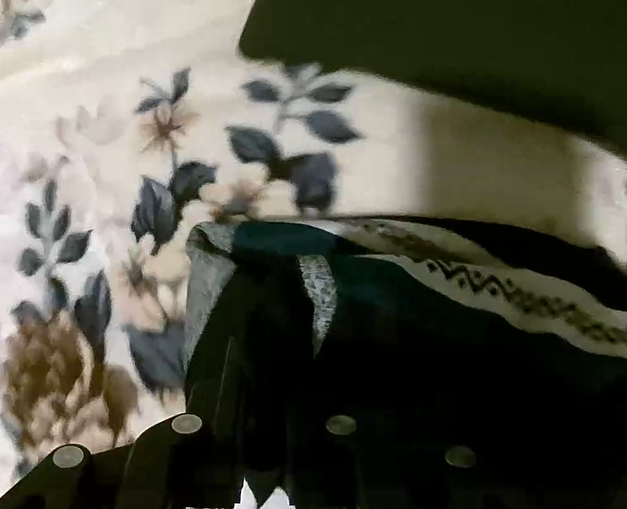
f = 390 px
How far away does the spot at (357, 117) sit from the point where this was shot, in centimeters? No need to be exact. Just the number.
16
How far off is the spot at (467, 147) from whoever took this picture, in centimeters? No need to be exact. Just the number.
15
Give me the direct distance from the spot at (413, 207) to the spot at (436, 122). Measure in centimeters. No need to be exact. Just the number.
4
